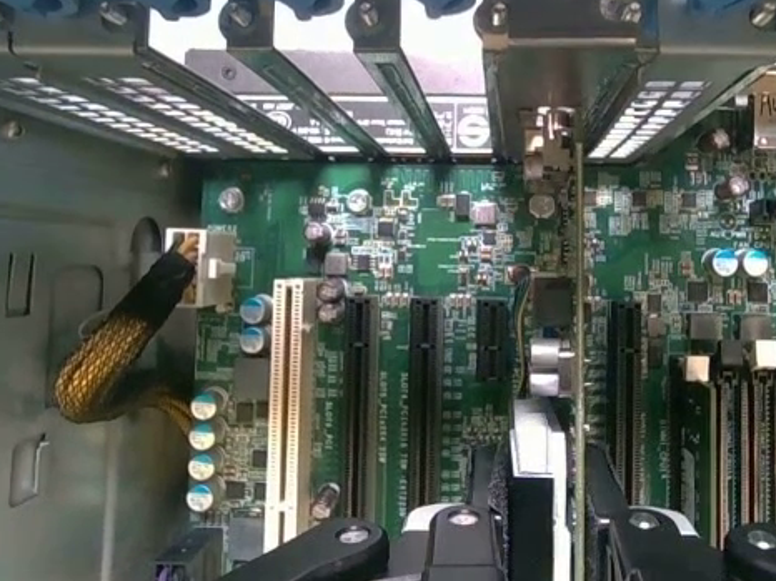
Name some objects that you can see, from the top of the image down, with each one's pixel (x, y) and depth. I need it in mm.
1. cylindrical capacitor: [718, 262], 202 mm
2. cylindrical capacitor: [255, 310], 205 mm
3. white PCI slot: [293, 340], 197 mm
4. cylindrical capacitor: [253, 340], 204 mm
5. black PCIe slot: [623, 342], 202 mm
6. black PCIe slot: [425, 365], 206 mm
7. black PCIe slot: [360, 365], 207 mm
8. cylindrical capacitor: [210, 402], 203 mm
9. cylindrical capacitor: [207, 435], 202 mm
10. cylindrical capacitor: [202, 496], 199 mm

